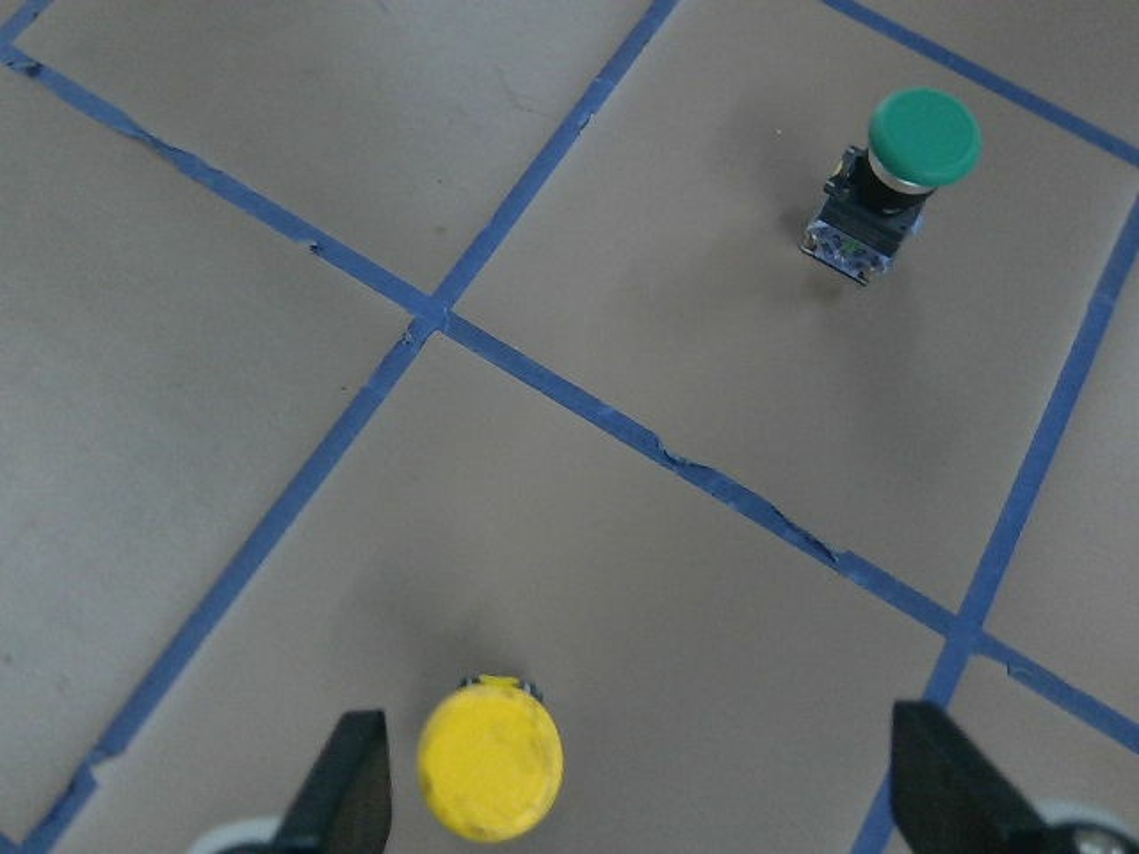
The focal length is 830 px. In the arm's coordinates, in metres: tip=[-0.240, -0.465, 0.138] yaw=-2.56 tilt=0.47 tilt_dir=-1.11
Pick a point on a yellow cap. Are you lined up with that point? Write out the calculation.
Yellow cap: pixel (488, 742)
Spot straight below the gripper: (588, 730)
Offset right in the image ≈ -0.032 m
Offset up in the image ≈ -0.003 m
Image right, in the arm's axes = (cos(yaw), sin(yaw)) = (cos(-2.56), sin(-2.56)) = (-0.836, -0.549)
Image up, in the arm's axes = (-sin(yaw), cos(yaw)) = (0.549, -0.836)
Move = offset right * image right + offset up * image up = -0.032 * (-0.836, -0.549) + (-0.003) * (0.549, -0.836) = (0.025, 0.020) m
Goal = tip + move = (-0.240, -0.465) + (0.025, 0.020) = (-0.215, -0.445) m
Length of the move = sqrt(0.025^2 + 0.020^2) = 0.032 m
Lined up (within 0.02 m)? 0.032 >= 0.02, so no
